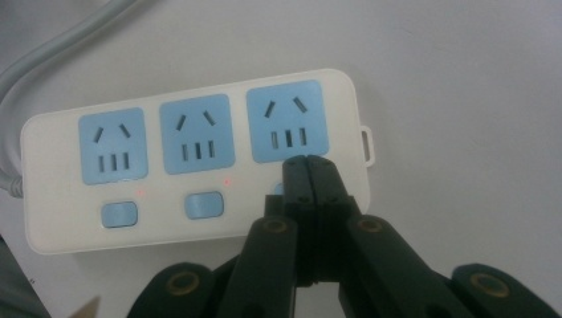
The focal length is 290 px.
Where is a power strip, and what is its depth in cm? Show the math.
Pixel: (153, 168)
Edges: (24, 192), (371, 138)
Apparent size = √((371 − 24)² + (192 − 138)²) = 351 px
True size ≈ 17.5 cm
Distance from the camera = focal length × true size ÷ apparent size = 290 × 17.5 ÷ 351 = 14.5 cm
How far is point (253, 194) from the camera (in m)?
0.13
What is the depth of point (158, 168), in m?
0.13
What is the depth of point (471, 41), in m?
0.15
